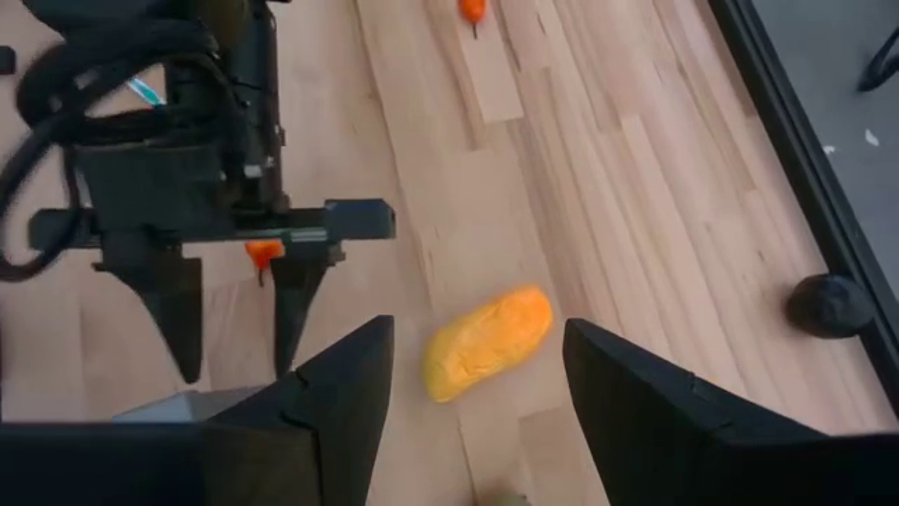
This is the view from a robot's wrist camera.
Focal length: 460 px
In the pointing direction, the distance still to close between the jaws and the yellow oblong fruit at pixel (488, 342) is 203 mm.
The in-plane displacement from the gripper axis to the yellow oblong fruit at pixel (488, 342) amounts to 20 mm to the right and 126 mm down.
